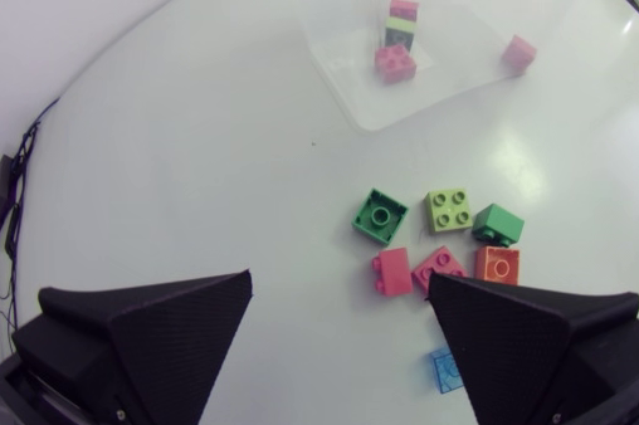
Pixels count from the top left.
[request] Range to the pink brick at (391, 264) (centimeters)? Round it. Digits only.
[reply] 19
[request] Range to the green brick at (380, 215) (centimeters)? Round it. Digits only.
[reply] 21
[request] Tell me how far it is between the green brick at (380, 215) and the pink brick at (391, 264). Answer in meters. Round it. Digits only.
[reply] 0.04
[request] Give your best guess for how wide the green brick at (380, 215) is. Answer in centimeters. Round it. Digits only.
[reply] 3
